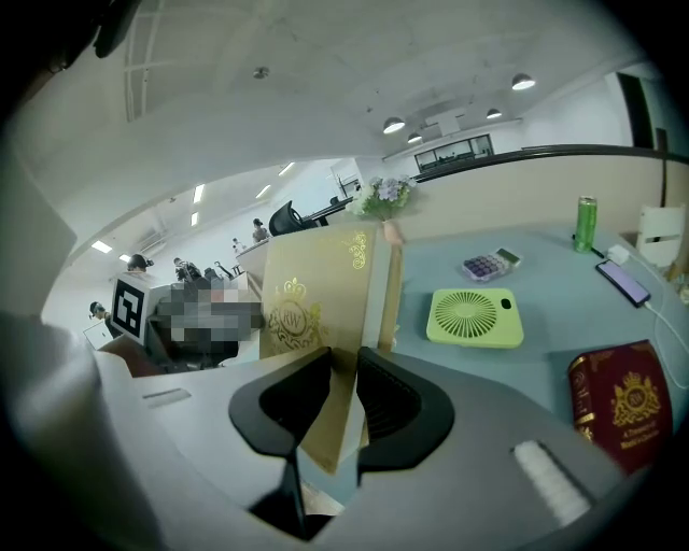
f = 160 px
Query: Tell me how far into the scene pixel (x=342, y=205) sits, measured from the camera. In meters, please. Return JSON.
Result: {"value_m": 0.829}
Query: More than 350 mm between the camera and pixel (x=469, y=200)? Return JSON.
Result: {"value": true}
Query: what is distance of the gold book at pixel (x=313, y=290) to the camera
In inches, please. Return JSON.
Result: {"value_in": 4.8}
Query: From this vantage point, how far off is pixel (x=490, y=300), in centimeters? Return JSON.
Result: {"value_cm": 24.3}
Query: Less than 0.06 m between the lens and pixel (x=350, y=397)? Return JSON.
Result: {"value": false}
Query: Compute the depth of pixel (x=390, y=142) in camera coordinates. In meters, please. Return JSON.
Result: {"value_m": 4.950}
